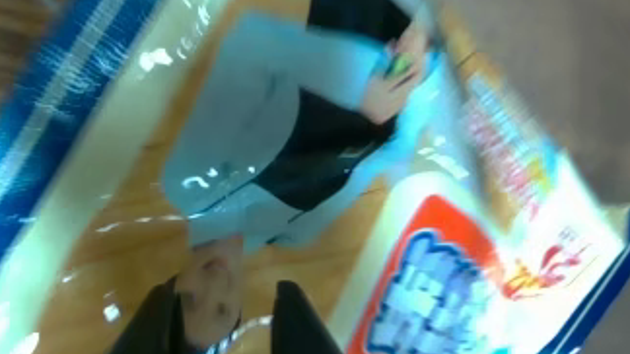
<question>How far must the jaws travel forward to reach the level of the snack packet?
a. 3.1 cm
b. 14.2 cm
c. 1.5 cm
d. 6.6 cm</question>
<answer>a. 3.1 cm</answer>
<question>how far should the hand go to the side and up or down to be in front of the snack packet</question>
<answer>right 0.7 cm / up 1.4 cm</answer>
